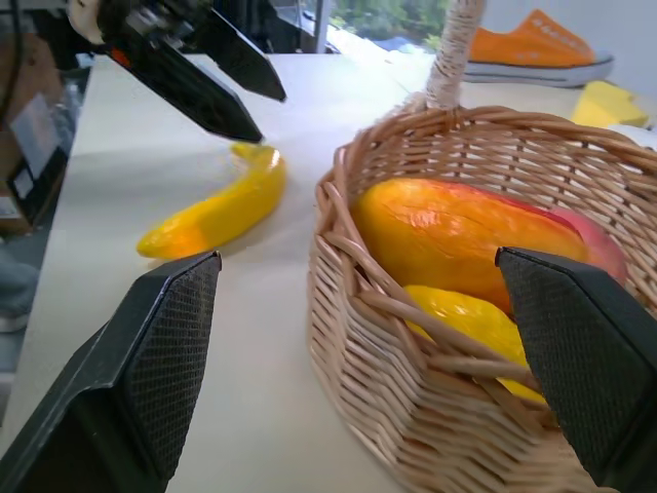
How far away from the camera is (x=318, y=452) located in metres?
0.185

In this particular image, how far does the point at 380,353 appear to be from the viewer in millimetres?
143

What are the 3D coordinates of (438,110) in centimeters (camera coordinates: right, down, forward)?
(6.7, -7.8, 23.4)

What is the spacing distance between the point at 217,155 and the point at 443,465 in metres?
0.310

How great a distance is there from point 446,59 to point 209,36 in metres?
0.168

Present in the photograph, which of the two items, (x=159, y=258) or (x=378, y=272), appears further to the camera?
(x=159, y=258)

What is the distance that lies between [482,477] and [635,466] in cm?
10.2

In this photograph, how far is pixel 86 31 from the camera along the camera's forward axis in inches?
8.81

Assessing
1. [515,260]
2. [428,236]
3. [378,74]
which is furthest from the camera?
[378,74]

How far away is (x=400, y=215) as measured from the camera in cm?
18.3

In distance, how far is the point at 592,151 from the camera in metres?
0.230

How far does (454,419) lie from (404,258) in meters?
0.073

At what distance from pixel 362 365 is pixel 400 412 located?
2.2 centimetres

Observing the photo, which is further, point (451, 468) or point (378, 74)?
point (378, 74)

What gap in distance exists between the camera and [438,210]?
179 millimetres

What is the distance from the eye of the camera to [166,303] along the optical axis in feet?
0.227

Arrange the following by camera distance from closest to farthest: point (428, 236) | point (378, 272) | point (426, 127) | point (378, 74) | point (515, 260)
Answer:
point (515, 260) → point (378, 272) → point (428, 236) → point (426, 127) → point (378, 74)

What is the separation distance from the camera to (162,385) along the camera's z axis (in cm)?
6.6

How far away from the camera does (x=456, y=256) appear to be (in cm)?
17.5

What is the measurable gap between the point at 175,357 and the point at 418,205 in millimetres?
136

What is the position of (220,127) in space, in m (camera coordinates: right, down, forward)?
(-0.066, -0.076, 0.261)

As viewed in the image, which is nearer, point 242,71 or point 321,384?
point 321,384

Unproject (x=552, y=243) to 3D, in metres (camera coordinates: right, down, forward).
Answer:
(0.094, -0.001, 0.164)
